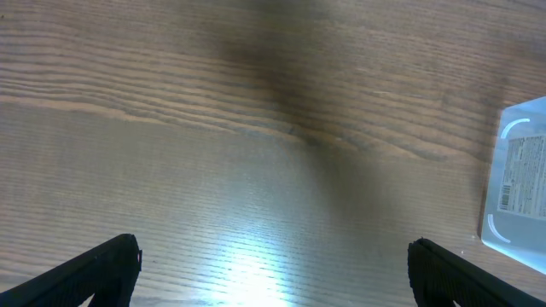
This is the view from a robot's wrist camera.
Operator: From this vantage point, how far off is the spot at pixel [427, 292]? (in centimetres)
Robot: 8.4 centimetres
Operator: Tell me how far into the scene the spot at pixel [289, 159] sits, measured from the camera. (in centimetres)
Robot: 31.3 centimetres
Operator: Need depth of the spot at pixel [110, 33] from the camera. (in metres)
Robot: 0.310 metres
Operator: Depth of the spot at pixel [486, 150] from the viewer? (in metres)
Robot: 0.323 metres
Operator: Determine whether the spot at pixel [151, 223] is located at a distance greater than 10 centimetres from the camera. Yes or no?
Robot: Yes
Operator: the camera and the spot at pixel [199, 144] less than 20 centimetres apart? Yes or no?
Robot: No
